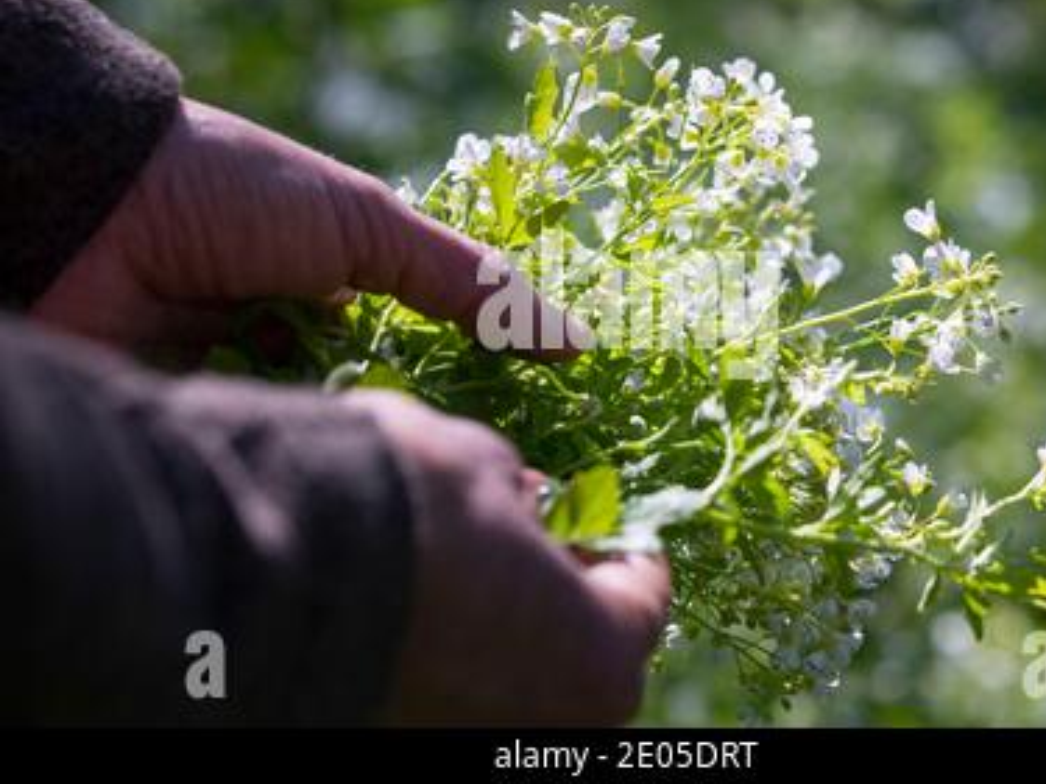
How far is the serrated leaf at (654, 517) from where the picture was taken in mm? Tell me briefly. Somewhere near 772 millimeters.
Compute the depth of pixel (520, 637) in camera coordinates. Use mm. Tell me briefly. I'd say 692 millimeters.
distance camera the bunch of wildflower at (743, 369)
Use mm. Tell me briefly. I'd estimate 830 millimeters.
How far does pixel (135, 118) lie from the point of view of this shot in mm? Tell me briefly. Around 814 millimeters.
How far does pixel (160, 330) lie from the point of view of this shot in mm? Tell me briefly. Estimated at 835 millimeters.
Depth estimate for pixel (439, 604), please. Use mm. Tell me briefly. About 678 millimeters.
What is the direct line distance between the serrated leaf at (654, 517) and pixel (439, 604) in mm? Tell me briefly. It comes to 107 millimeters.
